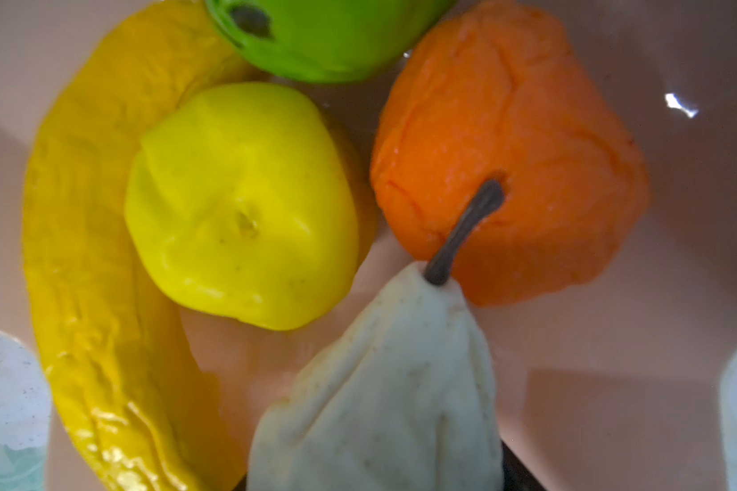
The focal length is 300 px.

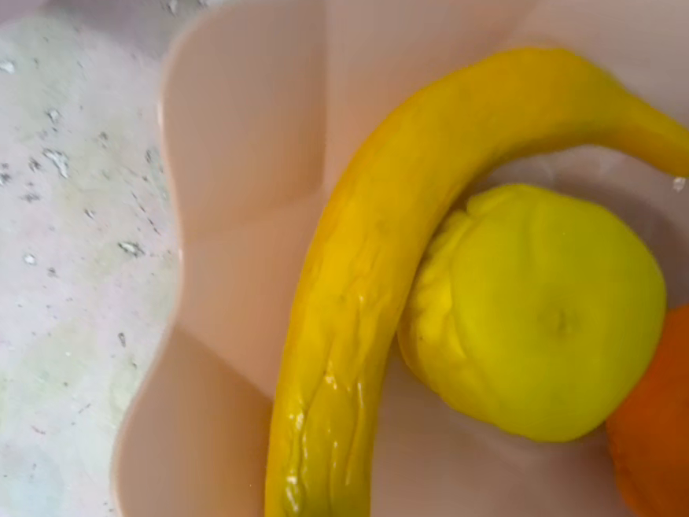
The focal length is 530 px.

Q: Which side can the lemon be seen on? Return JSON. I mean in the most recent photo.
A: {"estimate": "right"}
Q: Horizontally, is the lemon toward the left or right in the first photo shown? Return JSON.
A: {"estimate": "left"}
